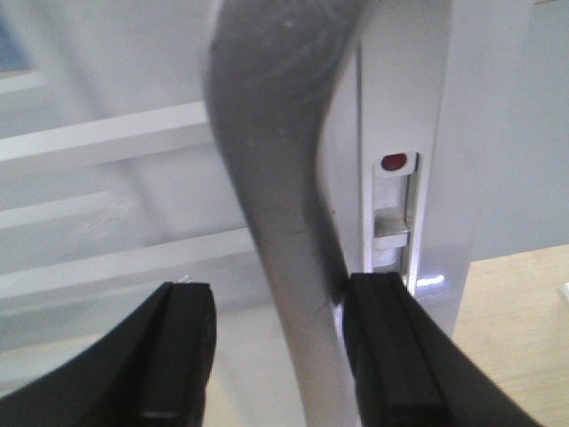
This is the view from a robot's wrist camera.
Query: What's the range from the camera to point (x=373, y=378)?
Options: 13.1 cm | 4.8 cm | 7.9 cm | 2.9 cm
Result: 7.9 cm
Query: Q: distance between point (x=283, y=286) and point (x=373, y=378)?
Options: 3.6 cm | 2.0 cm | 6.7 cm | 1.1 cm
Result: 3.6 cm
Query: Length of the straight line joining point (x=148, y=72) and the handle at (x=275, y=133)?
Options: 23.1 cm | 13.3 cm
Result: 13.3 cm
Query: Which lies at the greater depth: point (x=249, y=50) or point (x=358, y=68)?
Options: point (x=358, y=68) | point (x=249, y=50)
Result: point (x=358, y=68)
Query: What's the range from the camera to point (x=274, y=84)?
Options: 7.1 cm | 11.3 cm
Result: 7.1 cm
Query: Estimate how far from the lens point (x=283, y=286) is.
Options: 21.5 cm | 11.0 cm | 81.2 cm | 41.7 cm
Result: 11.0 cm
